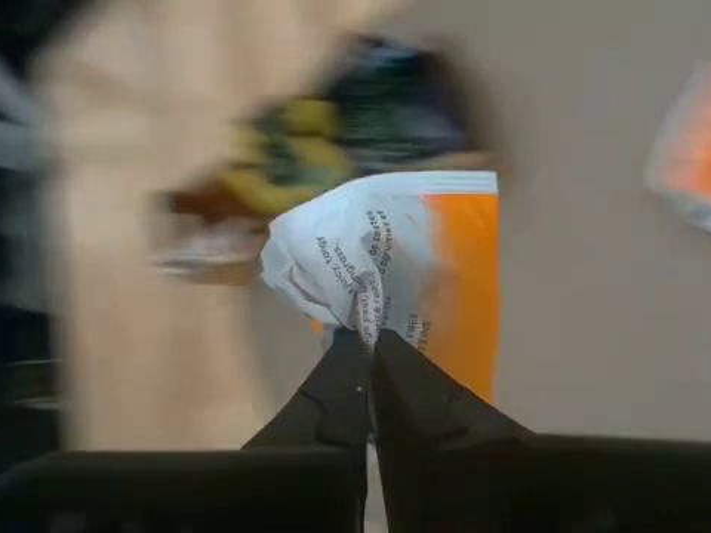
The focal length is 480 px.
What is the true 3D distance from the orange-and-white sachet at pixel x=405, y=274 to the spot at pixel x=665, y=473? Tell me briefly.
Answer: 3.1 inches or so.
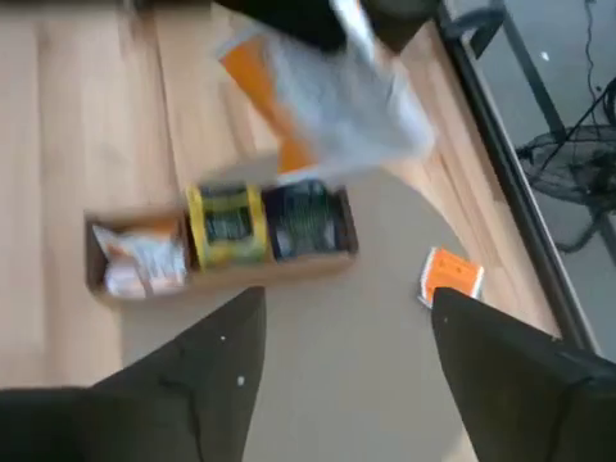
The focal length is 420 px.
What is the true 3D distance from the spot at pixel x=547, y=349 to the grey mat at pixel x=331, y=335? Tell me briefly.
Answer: 14.4 inches or so.
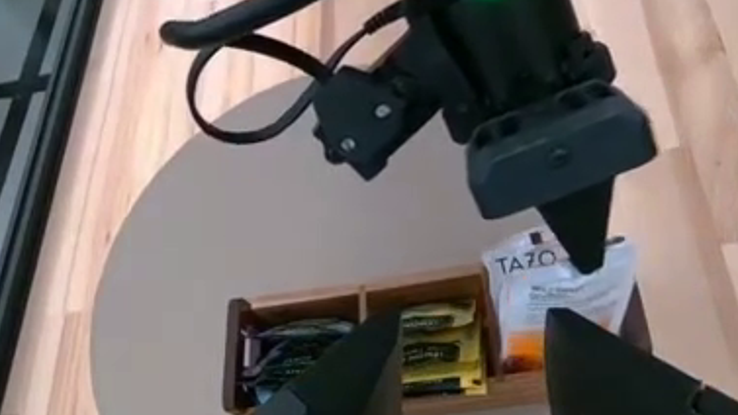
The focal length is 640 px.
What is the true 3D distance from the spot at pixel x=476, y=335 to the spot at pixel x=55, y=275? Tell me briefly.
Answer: 14.4 inches or so.
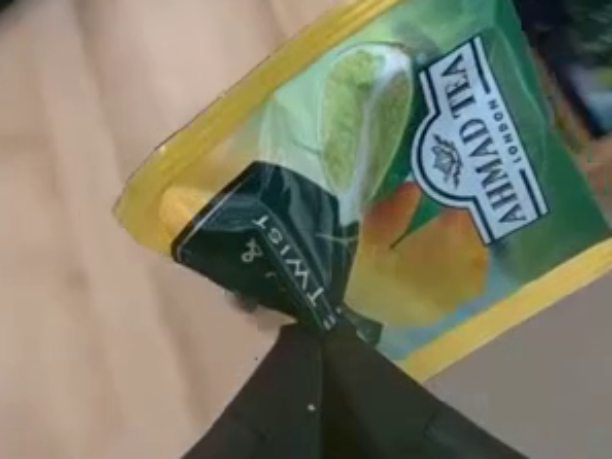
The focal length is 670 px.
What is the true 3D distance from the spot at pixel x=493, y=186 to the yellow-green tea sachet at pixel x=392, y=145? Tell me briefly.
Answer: 0.8 inches or so.
